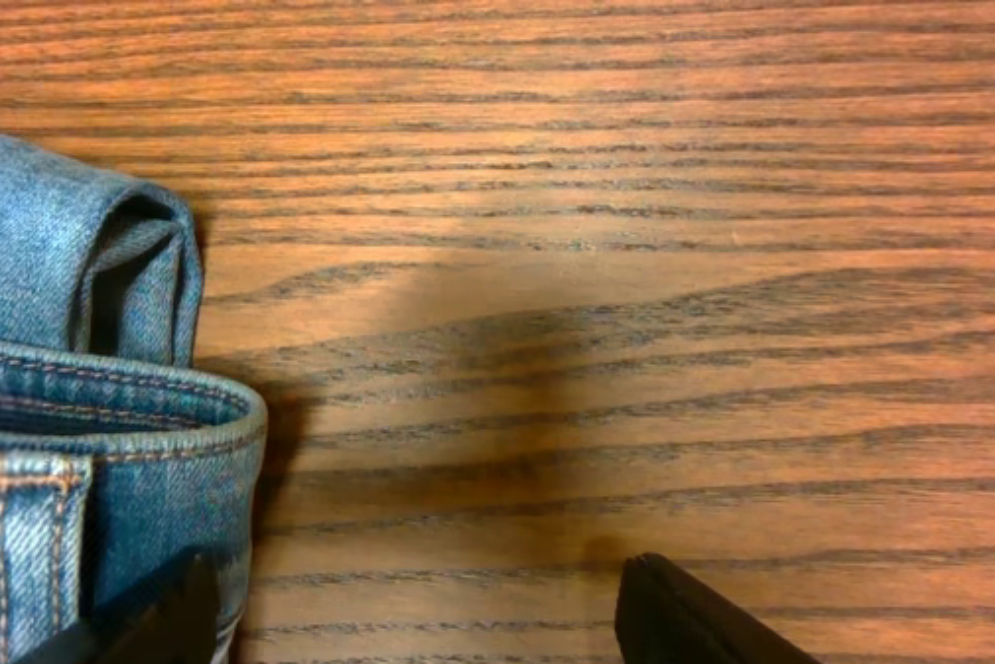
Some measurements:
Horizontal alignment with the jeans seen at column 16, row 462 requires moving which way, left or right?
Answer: Left
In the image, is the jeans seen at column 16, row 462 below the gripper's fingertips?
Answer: No
